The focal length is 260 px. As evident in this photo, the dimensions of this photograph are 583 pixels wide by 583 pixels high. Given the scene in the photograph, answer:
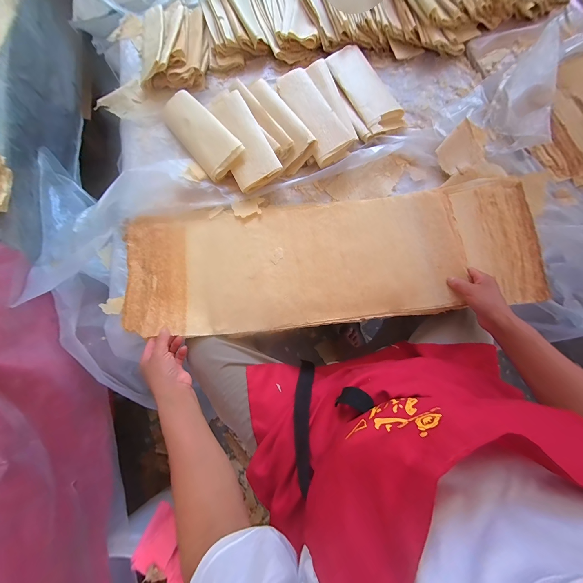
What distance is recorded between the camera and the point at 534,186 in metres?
0.59

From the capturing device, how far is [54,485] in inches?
18.17

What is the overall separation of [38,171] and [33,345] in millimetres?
461

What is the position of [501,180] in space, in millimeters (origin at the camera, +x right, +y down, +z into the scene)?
(483, -255, 596)

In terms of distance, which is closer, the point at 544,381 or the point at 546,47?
the point at 544,381

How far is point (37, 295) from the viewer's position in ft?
1.73

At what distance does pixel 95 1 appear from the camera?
90.7 cm

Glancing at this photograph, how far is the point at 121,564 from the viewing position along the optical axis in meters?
0.49

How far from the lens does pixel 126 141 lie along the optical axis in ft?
2.13

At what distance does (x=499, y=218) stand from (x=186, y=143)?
0.76 meters

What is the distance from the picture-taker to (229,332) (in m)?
0.53

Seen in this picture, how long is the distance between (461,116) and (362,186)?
28.4 centimetres

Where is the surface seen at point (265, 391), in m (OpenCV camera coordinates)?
(-0.049, 0.187, 0.486)

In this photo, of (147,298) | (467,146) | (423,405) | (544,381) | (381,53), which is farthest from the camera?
(381,53)

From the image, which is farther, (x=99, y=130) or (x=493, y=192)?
(x=99, y=130)

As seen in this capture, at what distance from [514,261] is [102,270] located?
0.96m

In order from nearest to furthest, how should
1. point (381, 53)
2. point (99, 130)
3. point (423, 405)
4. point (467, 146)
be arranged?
point (423, 405), point (467, 146), point (381, 53), point (99, 130)

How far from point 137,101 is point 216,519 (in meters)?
0.95

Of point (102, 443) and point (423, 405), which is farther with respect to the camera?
point (102, 443)

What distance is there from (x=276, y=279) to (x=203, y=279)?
154 millimetres

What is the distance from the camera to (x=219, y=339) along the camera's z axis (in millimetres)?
530

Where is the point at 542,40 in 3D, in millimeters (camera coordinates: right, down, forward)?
(586, -586, 604)

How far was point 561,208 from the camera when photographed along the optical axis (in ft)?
1.86
